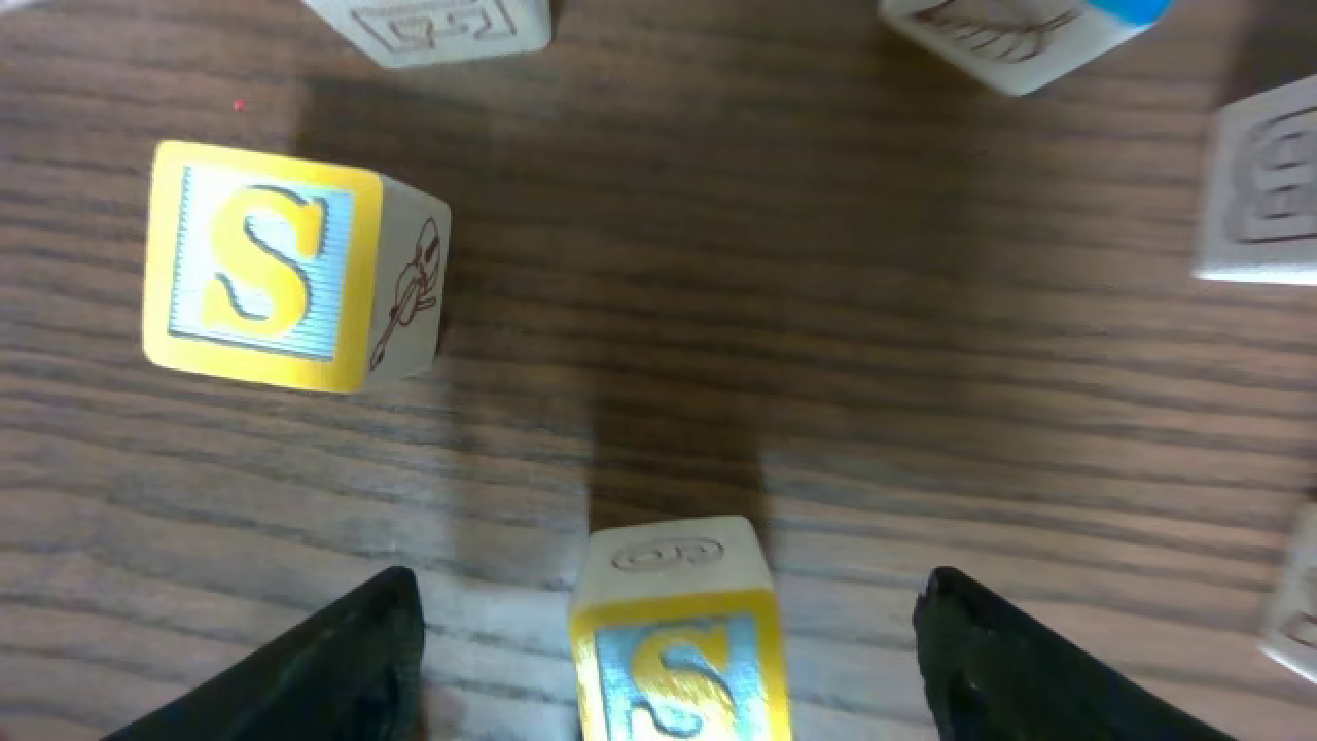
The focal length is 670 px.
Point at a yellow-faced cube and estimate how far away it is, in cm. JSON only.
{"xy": [673, 606], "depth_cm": 9.2}
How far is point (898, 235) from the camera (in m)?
0.117
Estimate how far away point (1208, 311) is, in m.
0.119
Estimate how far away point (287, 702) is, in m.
0.063
